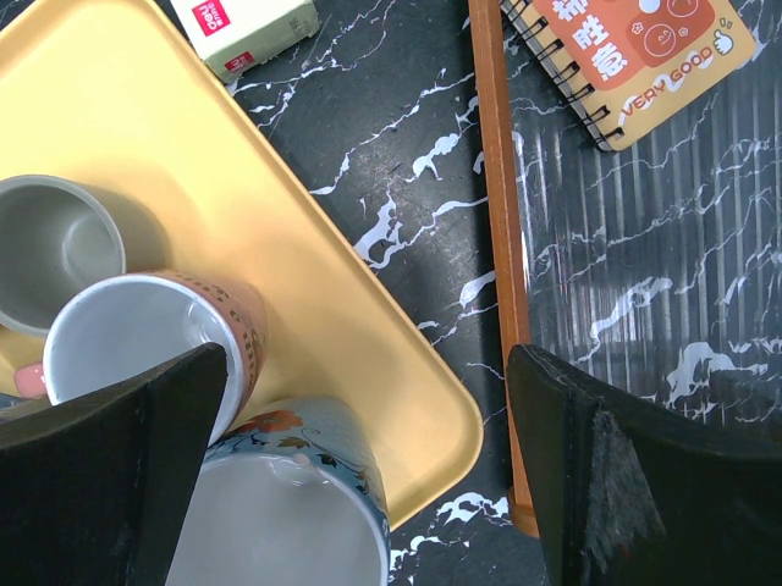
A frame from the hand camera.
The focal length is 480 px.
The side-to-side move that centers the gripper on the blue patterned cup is 4.4 centimeters left.
